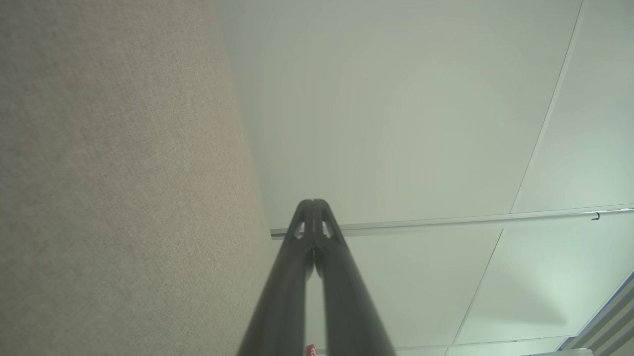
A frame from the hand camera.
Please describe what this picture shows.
The picture shows a dark gripper in the foreground, with a plain beige surface on the left and large pale panels divided by thin seams and rails on the right.
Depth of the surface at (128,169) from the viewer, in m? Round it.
0.17
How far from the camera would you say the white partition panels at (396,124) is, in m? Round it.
0.78
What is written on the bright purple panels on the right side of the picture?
The panels on the right are pale and whitish rather than bright purple, and no writing is visible on them.
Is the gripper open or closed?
The gripper appears to be closed, as its finger tips are together.
